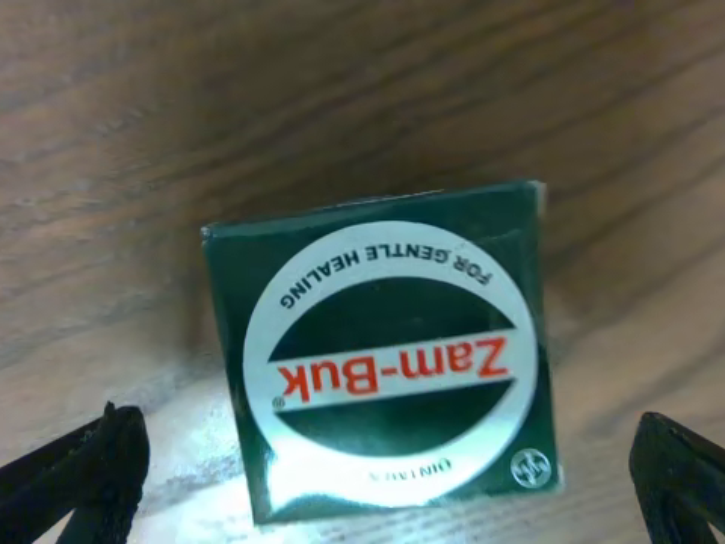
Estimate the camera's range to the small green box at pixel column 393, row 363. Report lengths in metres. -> About 0.091 metres
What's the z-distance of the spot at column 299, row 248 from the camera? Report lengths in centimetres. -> About 8.9 centimetres
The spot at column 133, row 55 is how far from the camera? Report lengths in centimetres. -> About 10.9 centimetres
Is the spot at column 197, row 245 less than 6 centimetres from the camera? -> No
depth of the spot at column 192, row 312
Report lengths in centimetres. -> About 11.8 centimetres
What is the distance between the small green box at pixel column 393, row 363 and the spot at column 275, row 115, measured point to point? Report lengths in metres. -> About 0.061 metres
